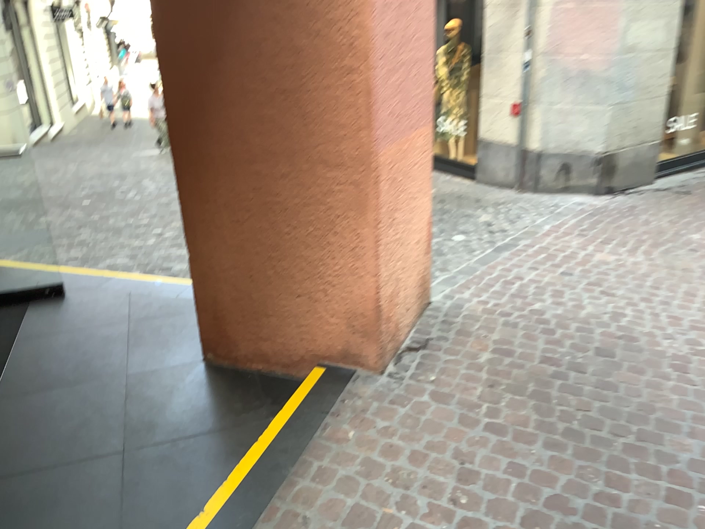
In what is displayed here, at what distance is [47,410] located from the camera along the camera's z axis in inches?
108

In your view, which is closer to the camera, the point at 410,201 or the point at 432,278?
the point at 410,201

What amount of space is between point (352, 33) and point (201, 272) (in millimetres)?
1312

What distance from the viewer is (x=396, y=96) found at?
2627 mm

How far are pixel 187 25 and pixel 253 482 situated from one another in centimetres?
176

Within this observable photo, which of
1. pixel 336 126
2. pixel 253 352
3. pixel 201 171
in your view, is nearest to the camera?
pixel 336 126

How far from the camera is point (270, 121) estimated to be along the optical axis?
7.83 feet

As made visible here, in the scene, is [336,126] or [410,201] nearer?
[336,126]

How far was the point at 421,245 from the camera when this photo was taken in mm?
3328

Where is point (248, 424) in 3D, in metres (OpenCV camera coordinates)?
(-0.43, 0.70, 2.58)

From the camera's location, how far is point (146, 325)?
353 centimetres

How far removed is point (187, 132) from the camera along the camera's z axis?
8.34 ft

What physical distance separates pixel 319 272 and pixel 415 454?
86 centimetres

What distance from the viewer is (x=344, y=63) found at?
2207 mm

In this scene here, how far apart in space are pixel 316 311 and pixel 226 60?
1125mm

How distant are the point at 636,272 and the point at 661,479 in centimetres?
226

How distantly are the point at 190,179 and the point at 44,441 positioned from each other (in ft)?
4.25

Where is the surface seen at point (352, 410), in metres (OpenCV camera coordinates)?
(0.03, 0.61, 2.46)

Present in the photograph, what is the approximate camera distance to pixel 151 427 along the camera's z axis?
2602mm

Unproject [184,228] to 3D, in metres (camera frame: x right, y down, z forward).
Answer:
(-0.77, -0.17, 2.80)

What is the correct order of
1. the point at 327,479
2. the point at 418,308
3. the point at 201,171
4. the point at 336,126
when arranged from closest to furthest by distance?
the point at 327,479 < the point at 336,126 < the point at 201,171 < the point at 418,308

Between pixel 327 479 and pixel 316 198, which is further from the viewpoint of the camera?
pixel 316 198

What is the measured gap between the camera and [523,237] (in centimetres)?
485
